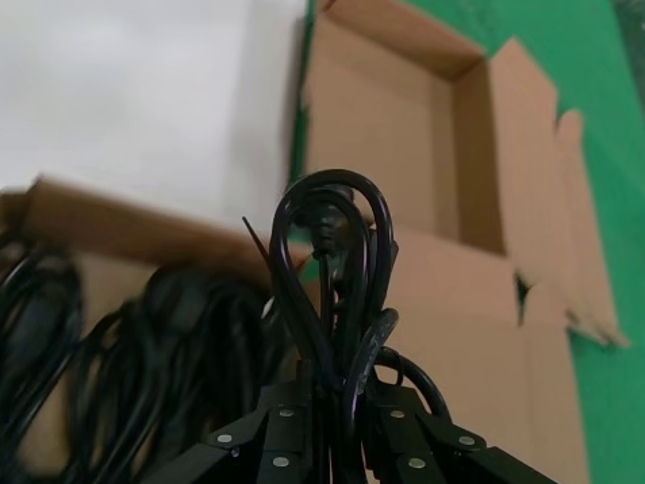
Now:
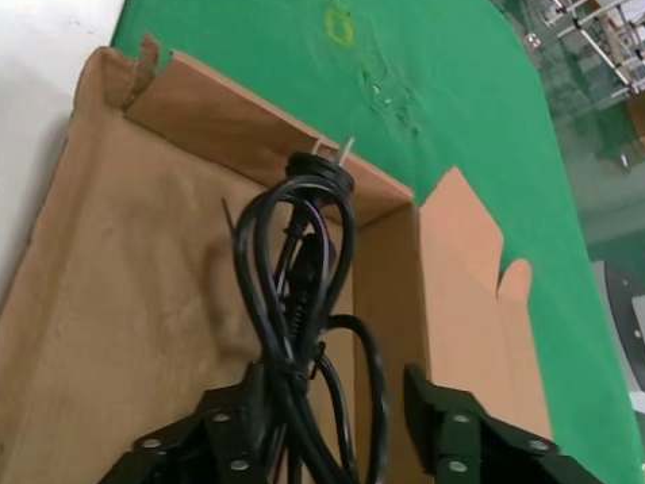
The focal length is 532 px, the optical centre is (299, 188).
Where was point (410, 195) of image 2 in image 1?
[484, 52]
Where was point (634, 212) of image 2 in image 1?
out of view
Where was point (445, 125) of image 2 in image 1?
[516, 26]
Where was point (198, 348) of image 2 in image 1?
[373, 123]
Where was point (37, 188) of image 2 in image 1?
[294, 48]
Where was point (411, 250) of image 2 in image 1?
[486, 82]
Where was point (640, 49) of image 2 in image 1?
out of view
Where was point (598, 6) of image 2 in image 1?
out of view
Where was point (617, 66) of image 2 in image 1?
out of view
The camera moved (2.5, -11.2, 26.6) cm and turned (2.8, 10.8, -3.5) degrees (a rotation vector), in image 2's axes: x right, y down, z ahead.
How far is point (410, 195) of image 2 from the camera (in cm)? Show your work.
Same point in image 1: (484, 52)
Lens distortion: small
Without the rotation = (484, 52) rotated by (-2.8, -10.8, 3.5) degrees = (383, 93)
Parallax in y = 93 − 195 = -102 px
Pixels from centre = 93 − 188 = -95 px
Depth = (focal length × move down − pixels from centre × move ahead) ÷ parallax = (532 × (-11.2) − (-95) × 26.6) ÷ (-102) = (-5958.4 − (-2527)) ÷ (-102) = -3431.4 ÷ (-102) = 33.6 cm
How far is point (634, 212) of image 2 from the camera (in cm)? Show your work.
Same point in image 1: out of view, so can't triangulate
Depth by eye ≈ 363.4 cm
